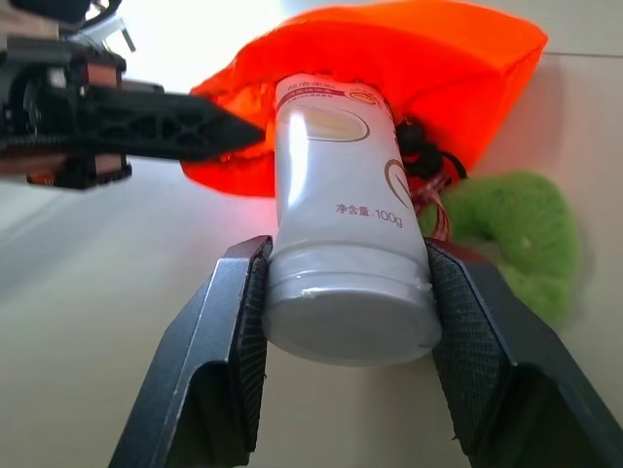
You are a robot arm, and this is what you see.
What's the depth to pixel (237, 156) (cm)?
17.1 cm.

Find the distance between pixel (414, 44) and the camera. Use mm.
145 mm.

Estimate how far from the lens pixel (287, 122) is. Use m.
0.137 m.

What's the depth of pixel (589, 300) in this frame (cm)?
11.1 cm.

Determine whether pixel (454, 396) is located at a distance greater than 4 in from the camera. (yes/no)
No.

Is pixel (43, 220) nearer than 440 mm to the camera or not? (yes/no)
Yes.

